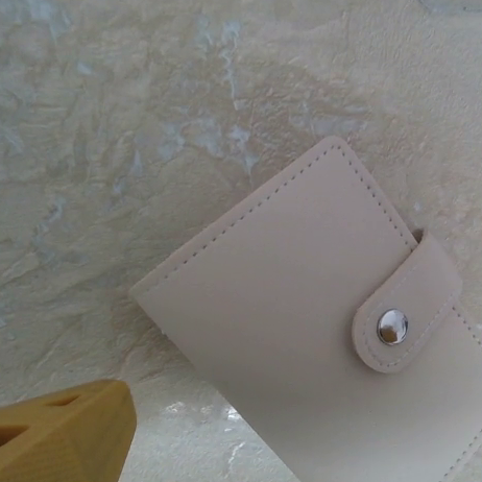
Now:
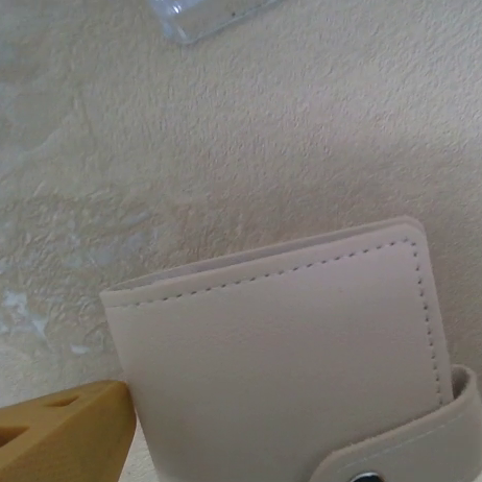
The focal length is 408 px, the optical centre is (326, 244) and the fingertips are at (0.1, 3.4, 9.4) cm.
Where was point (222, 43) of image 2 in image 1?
[450, 22]
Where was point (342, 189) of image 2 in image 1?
out of view
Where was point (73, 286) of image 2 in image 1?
[289, 141]
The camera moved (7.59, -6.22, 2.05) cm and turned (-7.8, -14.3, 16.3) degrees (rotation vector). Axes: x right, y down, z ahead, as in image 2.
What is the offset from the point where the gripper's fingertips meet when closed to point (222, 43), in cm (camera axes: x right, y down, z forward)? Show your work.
Same point in image 1: (450, 22)
Lens distortion: small
Without the rotation = (450, 22) rotated by (7.8, 14.3, -16.3) degrees = (497, -133)
Disparity in x = 497 - 222 = 275 px
Pixels from centre = 497 - 326 = 171 px
Depth = (focal length · move right - pixels from centre · move ahead) / disparity = (408 · 7.59 - 171 · 2.05) / 275 = (3096.72 - 350.55) / 275 = 2746.17 / 275 = 10.0 cm
Right of the camera = (x - centre x) · depth / focal length = (222 - 326) · 10.0 / 408 = -2.5 cm
Down from the camera = (y - centre y) · depth / focal length = (43 - 244) · 10.0 / 408 = -4.9 cm
From the fingertips = (right, down, depth) - fingertips = (-2.5, -4.9, 10.0) - (0.1, 3.4, 9.4) = (-2.6, -8.3, 0.6) cm
Would the fingertips close on that exact spot? no
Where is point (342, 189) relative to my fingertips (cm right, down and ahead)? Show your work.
Same point in image 1: out of view, so can't triangulate
Depth by eye ≈ 10.5 cm
Right of the camera = (x - centre x) · depth / focal length = (342 - 326) · 10.5 / 408 = 0.4 cm
Down from the camera = (y - centre y) · depth / focal length = (189 - 244) · 10.5 / 408 = -1.4 cm
From the fingertips = (right, down, depth) - fingertips = (0.4, -1.4, 10.5) - (0.1, 3.4, 9.4) = (0.3, -4.8, 1.1) cm
Would the fingertips close on that exact spot? no
